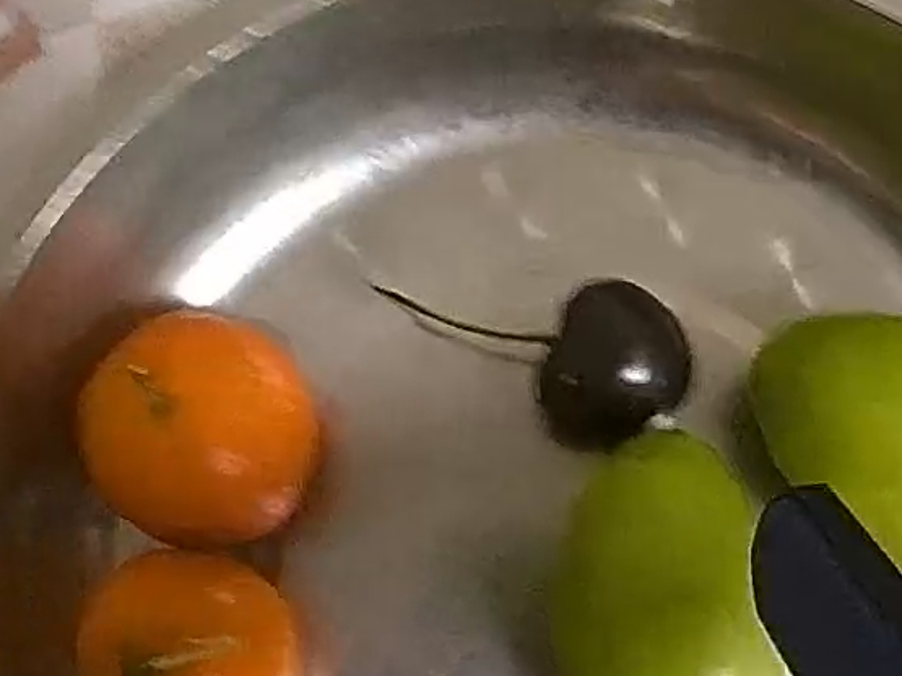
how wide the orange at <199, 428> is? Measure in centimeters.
4.1 cm.
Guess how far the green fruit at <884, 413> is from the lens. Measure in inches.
5.3 in.
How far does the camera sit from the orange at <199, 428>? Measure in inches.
6.1 in.
